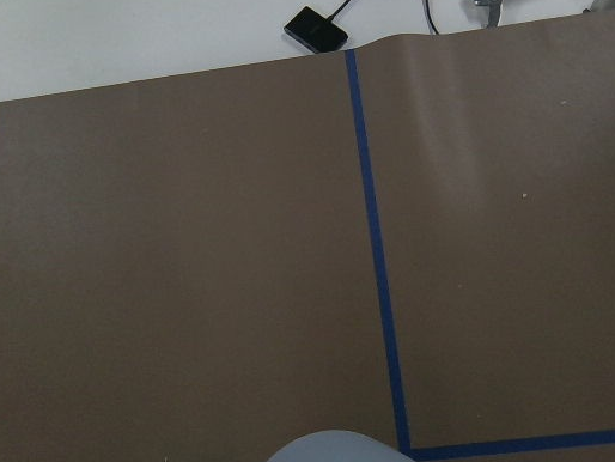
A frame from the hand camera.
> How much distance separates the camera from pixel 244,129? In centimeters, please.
Around 56.9cm
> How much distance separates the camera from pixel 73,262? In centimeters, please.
Around 55.4cm
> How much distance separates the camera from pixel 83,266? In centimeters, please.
Around 55.1cm
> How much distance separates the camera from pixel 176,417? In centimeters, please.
Around 49.0cm
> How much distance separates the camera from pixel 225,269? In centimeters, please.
Around 52.5cm
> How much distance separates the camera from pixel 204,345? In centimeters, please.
Around 50.6cm
